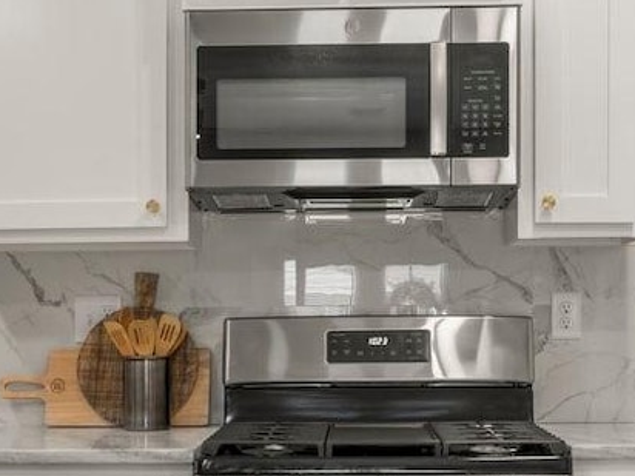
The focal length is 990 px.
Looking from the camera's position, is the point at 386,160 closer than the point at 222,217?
Yes

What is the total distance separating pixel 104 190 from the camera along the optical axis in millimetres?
2363

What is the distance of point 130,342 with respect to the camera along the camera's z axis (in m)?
2.56

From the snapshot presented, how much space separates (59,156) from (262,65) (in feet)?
1.72

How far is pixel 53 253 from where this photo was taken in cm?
275

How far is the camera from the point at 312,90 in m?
2.33

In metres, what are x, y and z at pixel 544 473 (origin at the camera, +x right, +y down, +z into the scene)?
(0.47, 0.49, 2.03)

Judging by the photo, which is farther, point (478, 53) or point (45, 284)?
point (45, 284)

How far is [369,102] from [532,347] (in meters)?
0.77

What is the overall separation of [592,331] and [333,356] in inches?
28.4

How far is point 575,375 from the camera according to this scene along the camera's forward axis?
8.79 feet

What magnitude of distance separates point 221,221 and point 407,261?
52 centimetres

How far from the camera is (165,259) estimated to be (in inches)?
108

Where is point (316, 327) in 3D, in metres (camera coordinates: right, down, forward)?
(0.00, 0.23, 2.57)

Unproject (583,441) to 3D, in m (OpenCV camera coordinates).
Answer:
(0.59, 0.45, 2.19)

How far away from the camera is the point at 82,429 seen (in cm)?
261

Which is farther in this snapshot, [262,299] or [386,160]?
[262,299]

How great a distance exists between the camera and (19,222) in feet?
7.76

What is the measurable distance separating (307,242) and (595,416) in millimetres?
917

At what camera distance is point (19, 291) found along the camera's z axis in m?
2.76

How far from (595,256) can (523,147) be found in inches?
20.1
